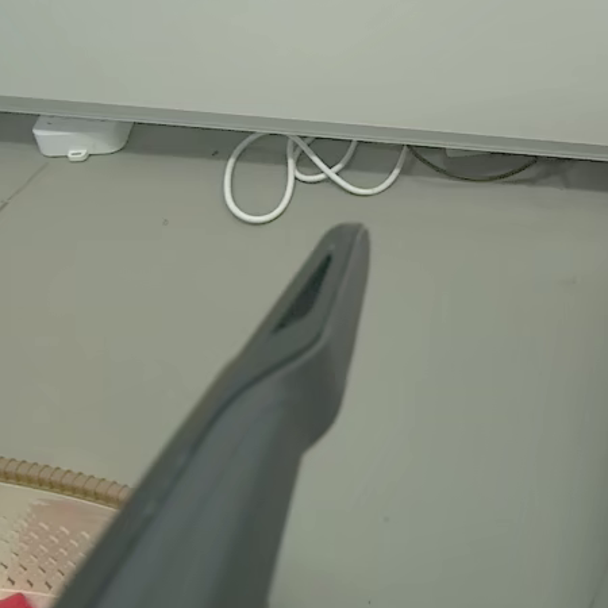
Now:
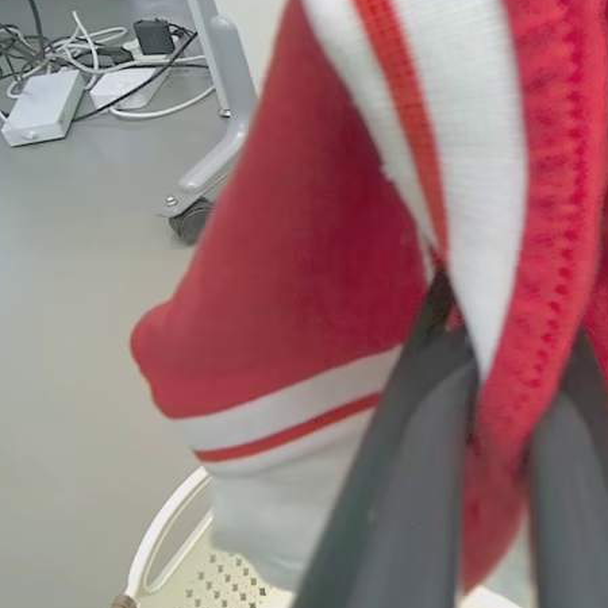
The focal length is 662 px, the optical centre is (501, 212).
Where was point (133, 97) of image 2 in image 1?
out of view
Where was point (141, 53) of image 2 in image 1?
out of view
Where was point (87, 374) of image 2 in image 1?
out of view
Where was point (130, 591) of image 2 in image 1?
out of view
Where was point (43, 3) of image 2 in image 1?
out of view
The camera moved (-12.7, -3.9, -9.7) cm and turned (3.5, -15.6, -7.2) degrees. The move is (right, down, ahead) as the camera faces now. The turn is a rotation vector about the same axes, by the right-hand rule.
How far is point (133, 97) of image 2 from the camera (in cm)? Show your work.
In image 1: out of view, so can't triangulate
Depth ≈ 120.6 cm
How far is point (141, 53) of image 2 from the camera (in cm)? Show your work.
In image 1: out of view, so can't triangulate
Depth ≈ 129.0 cm
